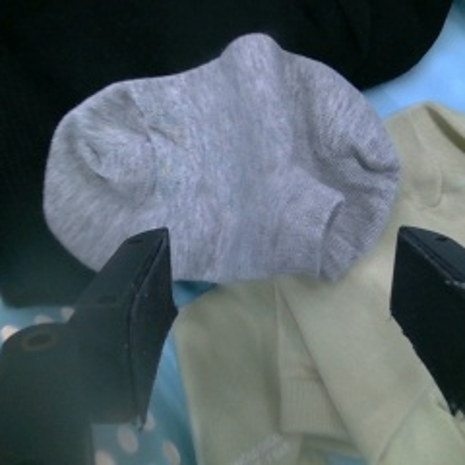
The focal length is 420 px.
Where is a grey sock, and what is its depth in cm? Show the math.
Location: (233, 152)
Opposite edges: (49, 158), (396, 158)
Span in pixels = 396 - 49 = 347 px
Real span ~ 12.2 cm
Depth = focal length * real span / span in pixels = 420 * 12.2 / 347 = 14.8 cm
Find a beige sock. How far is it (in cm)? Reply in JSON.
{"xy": [299, 332], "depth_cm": 15.4}
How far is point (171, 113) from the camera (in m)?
0.154
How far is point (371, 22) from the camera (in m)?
0.149
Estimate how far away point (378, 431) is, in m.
0.137
